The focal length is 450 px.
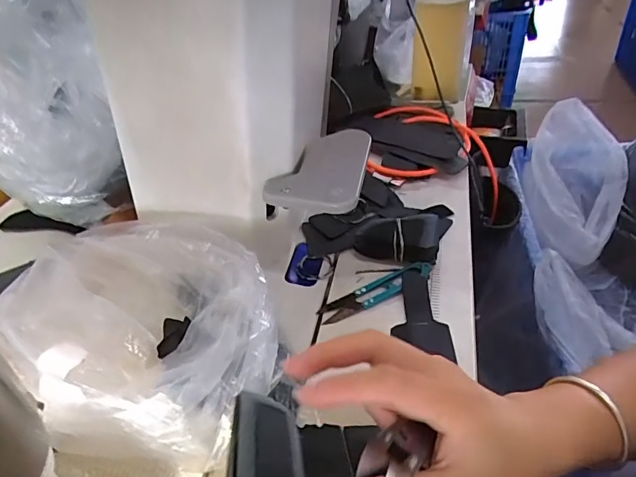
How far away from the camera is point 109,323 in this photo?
0.294m

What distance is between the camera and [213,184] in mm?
347

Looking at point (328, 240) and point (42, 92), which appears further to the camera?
point (328, 240)

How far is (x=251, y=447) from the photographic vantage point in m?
0.235

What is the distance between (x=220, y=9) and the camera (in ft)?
0.855

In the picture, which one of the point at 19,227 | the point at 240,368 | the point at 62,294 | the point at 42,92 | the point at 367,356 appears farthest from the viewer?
the point at 19,227

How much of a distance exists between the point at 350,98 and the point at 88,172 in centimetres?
33.8

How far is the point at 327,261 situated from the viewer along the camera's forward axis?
411 millimetres

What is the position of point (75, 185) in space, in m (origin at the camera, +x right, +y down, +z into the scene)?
(-0.196, -0.043, 0.366)

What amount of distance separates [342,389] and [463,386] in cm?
6.2

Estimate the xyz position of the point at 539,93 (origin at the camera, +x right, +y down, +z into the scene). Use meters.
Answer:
(1.053, -0.688, 2.149)

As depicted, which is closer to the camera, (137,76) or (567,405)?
(567,405)

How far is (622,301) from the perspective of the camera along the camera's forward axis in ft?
2.403

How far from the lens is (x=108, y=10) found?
280 millimetres

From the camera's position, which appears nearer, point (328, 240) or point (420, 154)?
point (328, 240)

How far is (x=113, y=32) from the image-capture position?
11.32 inches

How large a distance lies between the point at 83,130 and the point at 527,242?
58.6 centimetres

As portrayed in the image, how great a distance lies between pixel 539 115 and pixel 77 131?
1836 mm

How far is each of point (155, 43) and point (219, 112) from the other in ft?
0.183

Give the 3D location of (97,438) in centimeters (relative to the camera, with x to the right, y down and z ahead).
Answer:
(-11.4, 10.3, 23.4)

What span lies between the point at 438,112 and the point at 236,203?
0.333m

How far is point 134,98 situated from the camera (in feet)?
1.029

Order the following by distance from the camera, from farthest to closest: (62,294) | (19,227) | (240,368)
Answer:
(19,227), (62,294), (240,368)
